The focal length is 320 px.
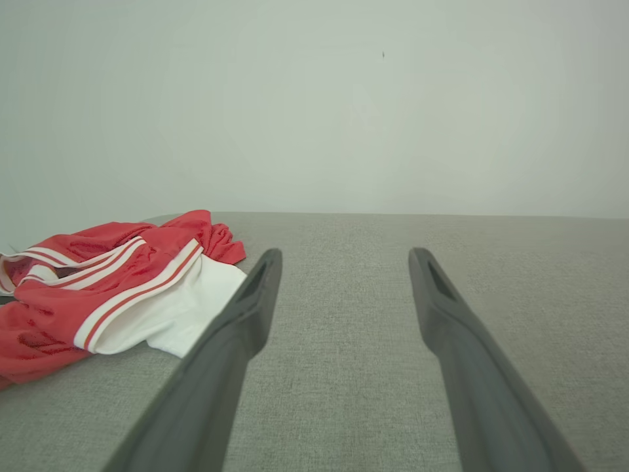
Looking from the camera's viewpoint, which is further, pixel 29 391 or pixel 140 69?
pixel 140 69

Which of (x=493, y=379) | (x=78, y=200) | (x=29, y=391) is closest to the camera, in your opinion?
(x=493, y=379)

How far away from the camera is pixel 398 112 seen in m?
0.602

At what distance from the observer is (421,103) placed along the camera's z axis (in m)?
0.593

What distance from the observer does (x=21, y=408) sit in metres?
0.233

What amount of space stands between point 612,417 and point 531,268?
0.580 feet

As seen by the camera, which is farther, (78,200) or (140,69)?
(78,200)

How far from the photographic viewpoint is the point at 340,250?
38.5 centimetres

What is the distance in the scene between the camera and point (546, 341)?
244 millimetres

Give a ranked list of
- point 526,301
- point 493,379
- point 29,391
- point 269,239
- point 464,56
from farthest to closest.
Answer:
1. point 464,56
2. point 269,239
3. point 526,301
4. point 29,391
5. point 493,379

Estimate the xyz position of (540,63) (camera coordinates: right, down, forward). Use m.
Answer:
(0.410, -0.315, 0.545)

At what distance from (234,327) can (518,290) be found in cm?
32.1

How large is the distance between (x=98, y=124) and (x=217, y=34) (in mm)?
304

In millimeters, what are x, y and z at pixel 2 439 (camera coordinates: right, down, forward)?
(-213, 139, 215)

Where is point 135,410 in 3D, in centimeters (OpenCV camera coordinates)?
(-12.5, 12.3, 22.5)

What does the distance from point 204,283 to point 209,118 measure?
0.431 metres

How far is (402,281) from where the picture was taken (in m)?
0.323

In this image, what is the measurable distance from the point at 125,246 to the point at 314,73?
0.441 meters

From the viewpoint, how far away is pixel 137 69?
0.619 metres

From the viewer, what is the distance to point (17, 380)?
0.783 feet

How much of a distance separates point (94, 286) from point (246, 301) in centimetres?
29.8

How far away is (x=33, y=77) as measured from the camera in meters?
0.641

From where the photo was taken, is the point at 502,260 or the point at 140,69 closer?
the point at 502,260
